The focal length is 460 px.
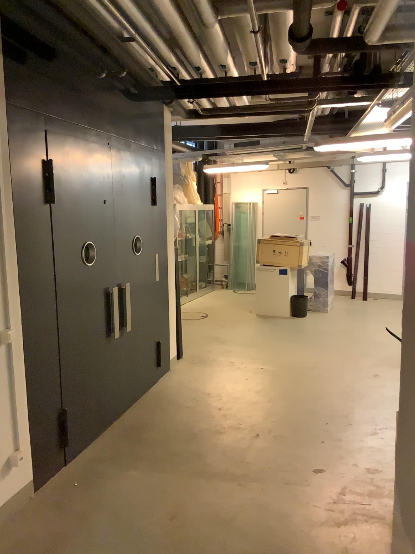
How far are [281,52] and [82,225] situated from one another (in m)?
2.04

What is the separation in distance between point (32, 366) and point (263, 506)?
175 centimetres

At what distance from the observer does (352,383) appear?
4.82 meters

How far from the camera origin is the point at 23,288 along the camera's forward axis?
115 inches

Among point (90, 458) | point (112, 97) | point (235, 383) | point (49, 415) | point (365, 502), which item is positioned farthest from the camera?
point (235, 383)

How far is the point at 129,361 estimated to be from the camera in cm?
446

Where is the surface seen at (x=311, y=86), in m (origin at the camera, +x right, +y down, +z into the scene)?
(0.77, -1.35, 3.38)

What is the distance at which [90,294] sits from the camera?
12.3 feet

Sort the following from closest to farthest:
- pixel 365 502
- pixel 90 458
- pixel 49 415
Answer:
pixel 365 502, pixel 49 415, pixel 90 458

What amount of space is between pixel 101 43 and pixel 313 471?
305 centimetres

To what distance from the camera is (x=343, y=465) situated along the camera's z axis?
132 inches

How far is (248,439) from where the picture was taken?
376 cm

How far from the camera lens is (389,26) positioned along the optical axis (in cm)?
317

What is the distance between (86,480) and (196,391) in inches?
67.9

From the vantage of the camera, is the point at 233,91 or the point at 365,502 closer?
the point at 365,502

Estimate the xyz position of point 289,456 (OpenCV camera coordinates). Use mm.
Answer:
(627, 1400, 3475)

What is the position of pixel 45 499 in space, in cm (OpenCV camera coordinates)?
(-105, 149, 300)

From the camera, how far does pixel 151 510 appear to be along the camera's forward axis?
2.88 meters

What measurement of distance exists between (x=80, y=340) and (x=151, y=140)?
75.7 inches

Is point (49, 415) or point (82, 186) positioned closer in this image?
point (49, 415)

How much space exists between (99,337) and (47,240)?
3.57ft

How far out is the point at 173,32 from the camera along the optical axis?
10.1ft

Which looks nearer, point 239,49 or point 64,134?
point 64,134
